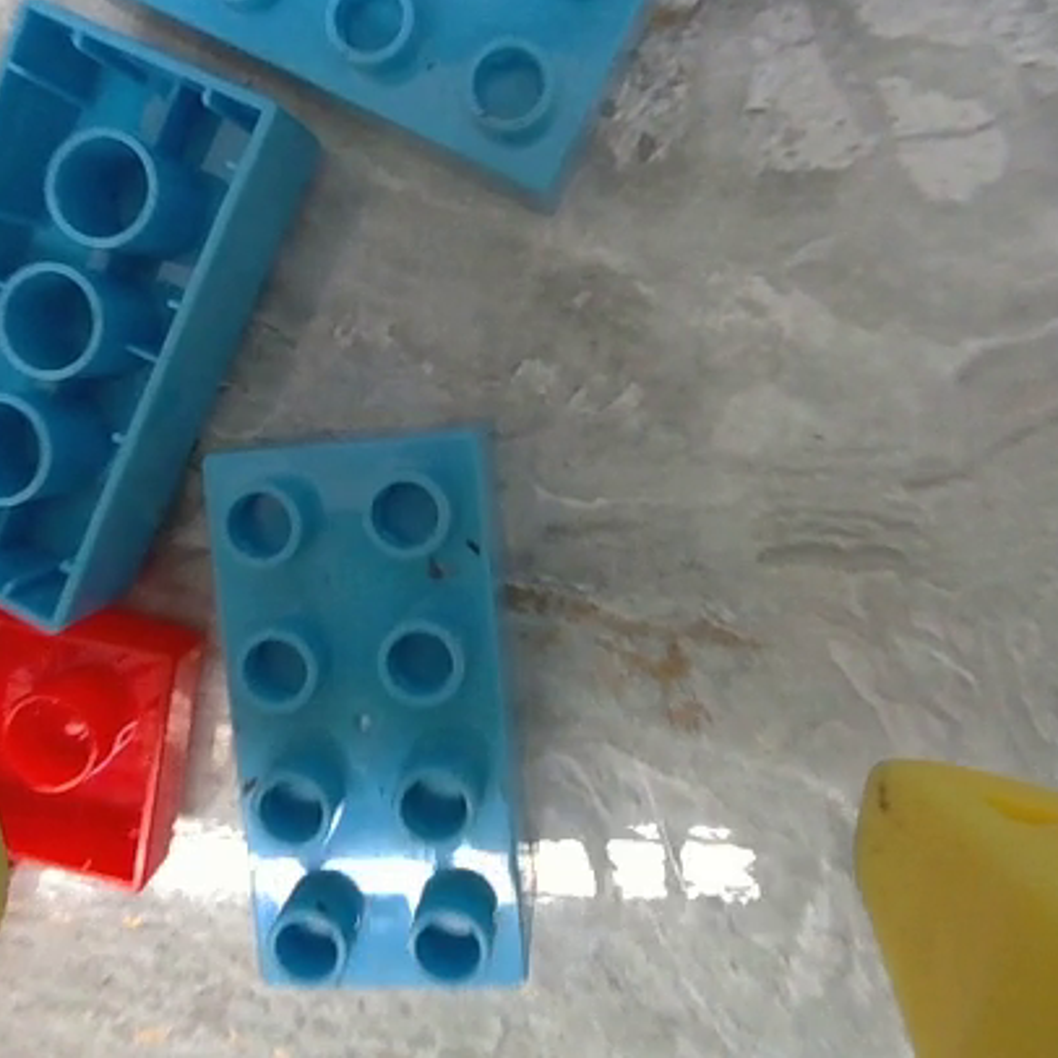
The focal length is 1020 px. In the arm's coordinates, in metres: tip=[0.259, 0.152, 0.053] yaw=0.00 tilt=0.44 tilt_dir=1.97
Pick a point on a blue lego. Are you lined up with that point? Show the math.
Blue lego: at (128, 191)
Spot straight below the gripper: (459, 748)
Offset right in the picture ≈ -0.039 m
Offset up in the picture ≈ 0.064 m
Picture right, in the arm's axes = (cos(yaw), sin(yaw)) = (cos(0.00), sin(0.00)) = (1.000, 0.000)
Picture up, in the arm's axes = (-sin(yaw), cos(yaw)) = (0.000, 1.000)
Move = offset right × picture right + offset up × picture up = -0.039 × (1.000, 0.000) + 0.064 × (0.000, 1.000) = (-0.039, 0.064) m
New position = tip + move = (0.259, 0.152) + (-0.039, 0.064) = (0.220, 0.216) m
Distance to move = √((-0.039)² + 0.064²) = 0.075 m
Lined up (within 0.02 m)? 0.075 ≥ 0.02, so no
